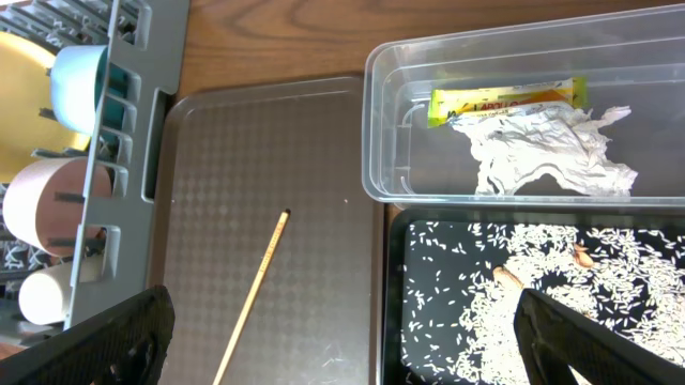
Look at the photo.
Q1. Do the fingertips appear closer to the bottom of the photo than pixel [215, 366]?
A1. No.

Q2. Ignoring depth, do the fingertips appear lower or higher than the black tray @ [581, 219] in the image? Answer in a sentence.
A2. In the image, the fingertips appear lower than the black tray @ [581, 219].

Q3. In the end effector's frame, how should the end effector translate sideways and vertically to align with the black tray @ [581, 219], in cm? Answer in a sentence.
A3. It's 21.6 centimeters right and 8.0 centimeters down in the gripper's frame.

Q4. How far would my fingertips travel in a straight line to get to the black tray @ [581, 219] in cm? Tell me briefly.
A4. Around 30.5 centimeters to the black tray.

